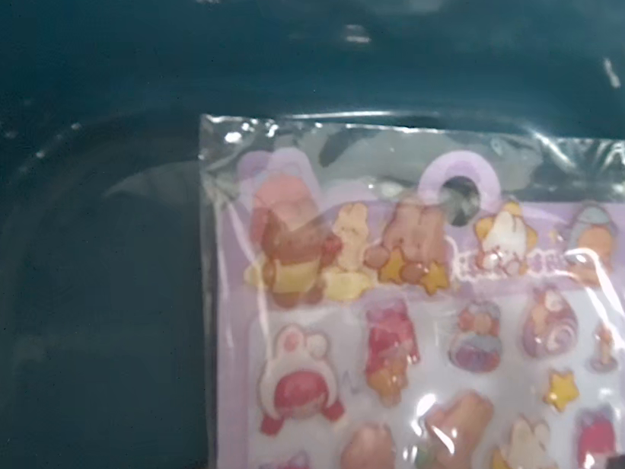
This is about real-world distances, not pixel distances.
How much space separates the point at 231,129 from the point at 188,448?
5.8 cm

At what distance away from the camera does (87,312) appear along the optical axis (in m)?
0.107

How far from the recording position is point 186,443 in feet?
0.357

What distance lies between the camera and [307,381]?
97 mm

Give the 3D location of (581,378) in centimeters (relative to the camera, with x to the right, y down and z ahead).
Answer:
(5.6, 2.8, 9.9)

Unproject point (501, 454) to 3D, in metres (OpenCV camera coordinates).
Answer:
(0.038, 0.041, 0.099)

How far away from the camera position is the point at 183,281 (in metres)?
0.108

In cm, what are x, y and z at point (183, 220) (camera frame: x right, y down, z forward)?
(-2.4, -0.3, 10.8)

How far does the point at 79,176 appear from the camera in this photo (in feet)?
0.350

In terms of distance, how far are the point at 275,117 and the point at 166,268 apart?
35 millimetres

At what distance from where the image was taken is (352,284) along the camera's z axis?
0.097 m

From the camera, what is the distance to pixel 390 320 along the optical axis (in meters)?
0.097

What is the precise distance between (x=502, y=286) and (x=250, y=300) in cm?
4.8

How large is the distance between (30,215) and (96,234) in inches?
0.44

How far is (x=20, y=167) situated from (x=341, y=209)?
5.8cm

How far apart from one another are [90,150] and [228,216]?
31 mm

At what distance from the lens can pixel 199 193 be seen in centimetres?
9.7

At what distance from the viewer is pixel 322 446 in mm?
97
